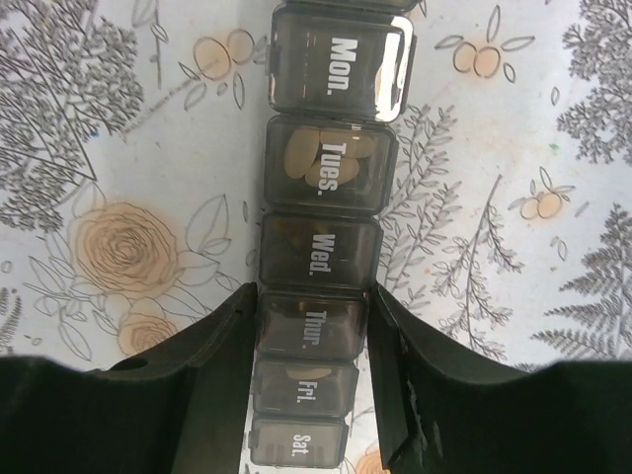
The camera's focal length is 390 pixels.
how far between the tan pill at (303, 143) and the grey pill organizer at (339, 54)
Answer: 1.0 inches
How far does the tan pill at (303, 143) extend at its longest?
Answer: 0.6 inches
